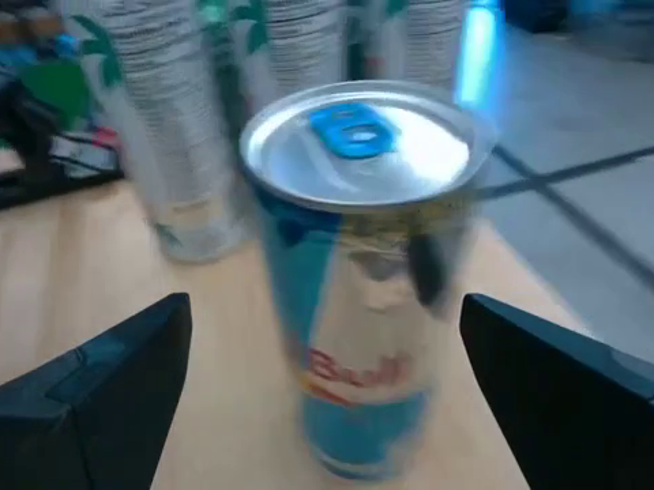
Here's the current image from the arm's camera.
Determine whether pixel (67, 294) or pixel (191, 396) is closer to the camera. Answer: Pixel (191, 396).
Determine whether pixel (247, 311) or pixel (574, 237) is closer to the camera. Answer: Pixel (247, 311).
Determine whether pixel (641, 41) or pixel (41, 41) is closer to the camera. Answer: Pixel (41, 41).
